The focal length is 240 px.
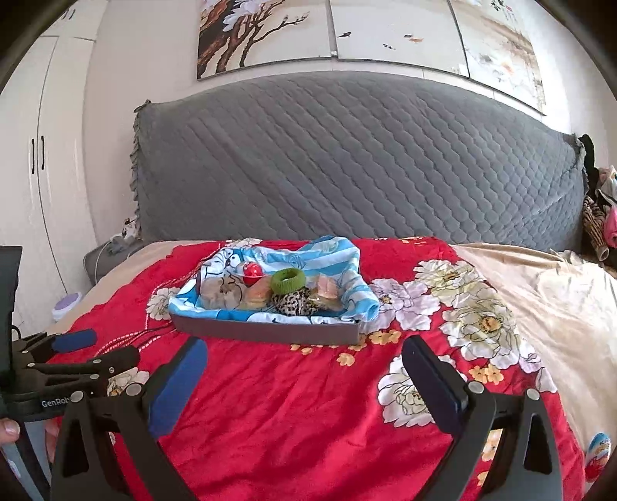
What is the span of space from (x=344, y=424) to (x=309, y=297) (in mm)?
191

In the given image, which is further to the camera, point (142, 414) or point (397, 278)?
point (397, 278)

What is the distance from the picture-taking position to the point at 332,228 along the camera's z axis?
710mm

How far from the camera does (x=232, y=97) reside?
0.621m

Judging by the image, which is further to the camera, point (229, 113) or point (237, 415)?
point (229, 113)

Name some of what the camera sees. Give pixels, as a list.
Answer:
- wardrobe (35,174)
- beige sheet (559,301)
- green ring (287,280)

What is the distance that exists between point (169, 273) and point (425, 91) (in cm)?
94.3

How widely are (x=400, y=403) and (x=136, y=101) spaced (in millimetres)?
1560

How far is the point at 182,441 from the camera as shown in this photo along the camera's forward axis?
0.574ft

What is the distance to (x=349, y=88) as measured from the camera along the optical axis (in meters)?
0.575

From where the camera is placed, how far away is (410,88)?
1.816ft

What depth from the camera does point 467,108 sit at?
529mm

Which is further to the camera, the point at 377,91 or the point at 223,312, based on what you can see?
the point at 377,91

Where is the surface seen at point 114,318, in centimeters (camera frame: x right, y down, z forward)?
(-37.7, 9.6, 34.3)

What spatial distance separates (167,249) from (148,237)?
21.5 centimetres

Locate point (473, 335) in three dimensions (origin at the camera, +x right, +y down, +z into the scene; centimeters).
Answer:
(23.7, 9.3, 26.6)

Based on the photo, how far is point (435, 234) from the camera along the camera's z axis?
674 mm

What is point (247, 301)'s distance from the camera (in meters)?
0.386
